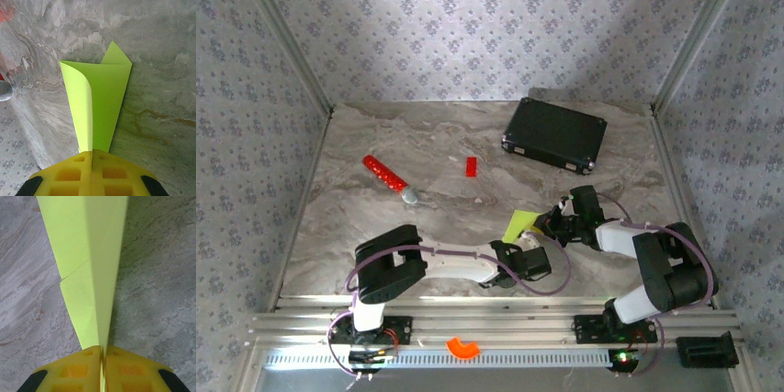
How far forward is the folded sheet at (102, 98), measured from the fingertips along where the gripper points in cm? Leave out the unit.
1.6
how much do we shift the wrist sideways to center the fingers on the folded sheet at (102, 98)
I need it in cm.
right 0.6
How far above or below the gripper's pointing line does the folded sheet at (102, 98) sit in the in-hand camera in cm?
up 3.1
